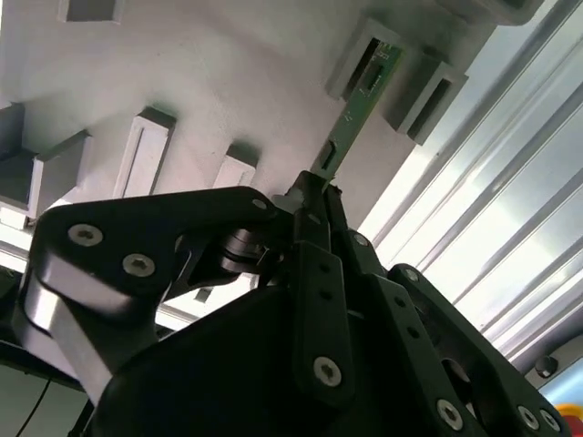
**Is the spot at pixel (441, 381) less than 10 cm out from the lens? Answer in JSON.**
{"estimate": true}

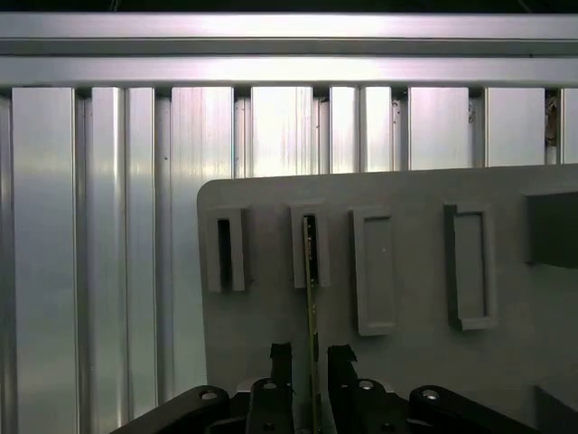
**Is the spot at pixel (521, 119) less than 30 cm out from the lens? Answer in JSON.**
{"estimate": true}

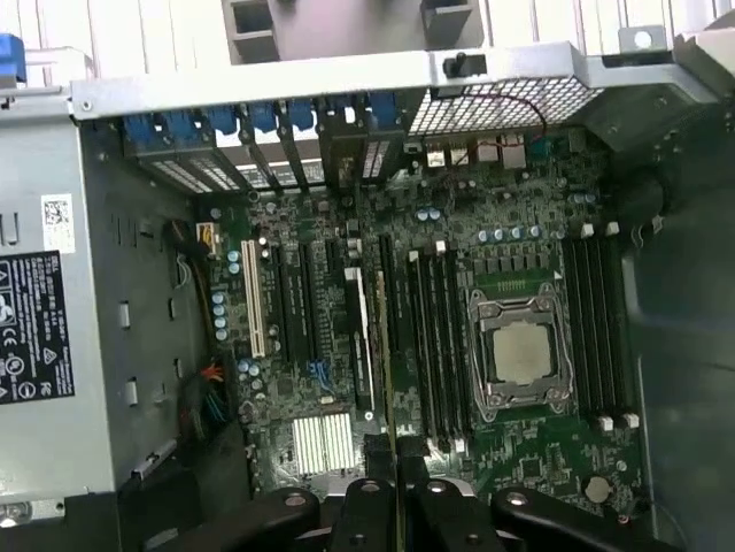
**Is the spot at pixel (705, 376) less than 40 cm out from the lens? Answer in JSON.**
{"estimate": true}

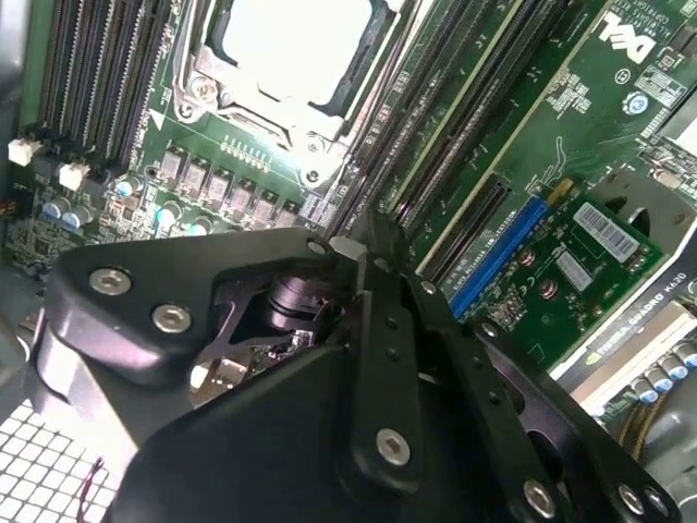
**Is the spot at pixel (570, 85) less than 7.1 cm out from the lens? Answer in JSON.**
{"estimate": false}

